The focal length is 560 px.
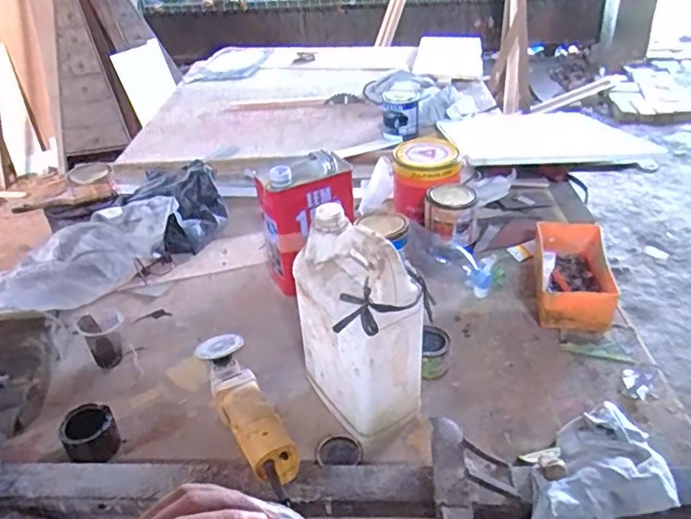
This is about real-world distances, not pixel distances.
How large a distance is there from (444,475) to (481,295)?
47.6 centimetres

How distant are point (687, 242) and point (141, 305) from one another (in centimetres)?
231.5

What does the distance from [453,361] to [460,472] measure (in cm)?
30.2

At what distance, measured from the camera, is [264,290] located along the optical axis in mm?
1146

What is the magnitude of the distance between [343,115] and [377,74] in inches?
21.00

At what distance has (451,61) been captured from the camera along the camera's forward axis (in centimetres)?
229.3

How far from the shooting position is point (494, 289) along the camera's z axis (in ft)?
3.550

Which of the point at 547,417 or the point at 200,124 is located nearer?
the point at 547,417

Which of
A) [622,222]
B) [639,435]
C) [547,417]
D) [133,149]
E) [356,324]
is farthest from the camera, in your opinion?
[622,222]

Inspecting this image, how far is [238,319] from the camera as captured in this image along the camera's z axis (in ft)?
3.510

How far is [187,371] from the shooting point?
957 mm

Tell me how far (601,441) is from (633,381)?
0.543 feet

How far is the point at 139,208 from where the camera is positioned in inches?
47.04

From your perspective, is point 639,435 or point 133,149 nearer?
point 639,435

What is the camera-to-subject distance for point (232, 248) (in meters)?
1.254

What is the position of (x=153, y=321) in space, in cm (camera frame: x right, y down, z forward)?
(-36.6, 11.9, 106.9)

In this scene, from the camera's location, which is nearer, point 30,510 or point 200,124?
point 30,510

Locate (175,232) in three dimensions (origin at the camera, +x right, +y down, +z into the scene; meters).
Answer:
(-0.368, -0.059, 1.215)

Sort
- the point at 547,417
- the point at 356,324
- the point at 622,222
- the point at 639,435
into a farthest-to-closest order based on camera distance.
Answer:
the point at 622,222
the point at 547,417
the point at 639,435
the point at 356,324

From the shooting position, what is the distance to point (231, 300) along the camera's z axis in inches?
44.48

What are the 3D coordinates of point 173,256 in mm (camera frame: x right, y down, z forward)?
(-376, -7, 1224)

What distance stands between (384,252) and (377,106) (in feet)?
4.568

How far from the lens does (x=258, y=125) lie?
1.850m
